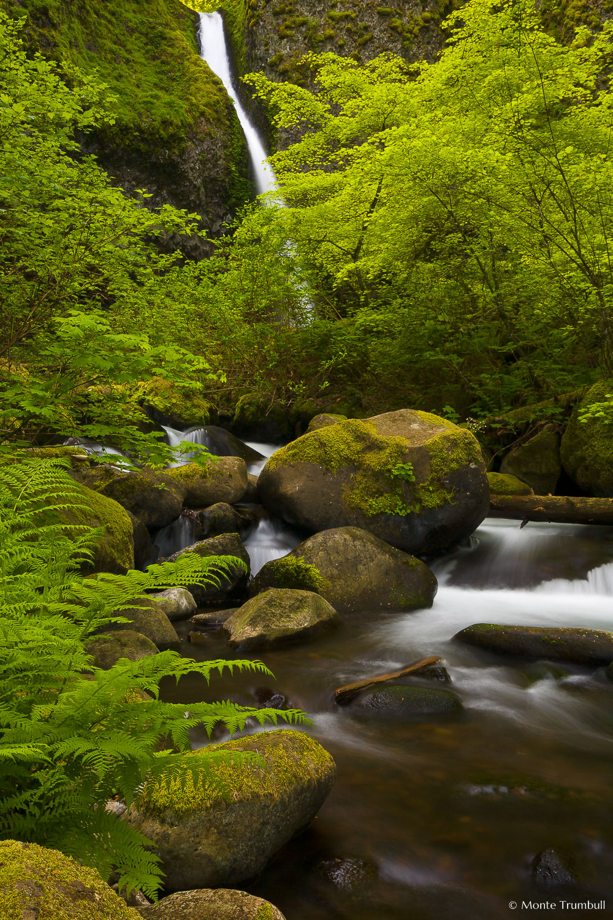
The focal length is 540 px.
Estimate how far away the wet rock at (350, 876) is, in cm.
272.3
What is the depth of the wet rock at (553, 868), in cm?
275.8
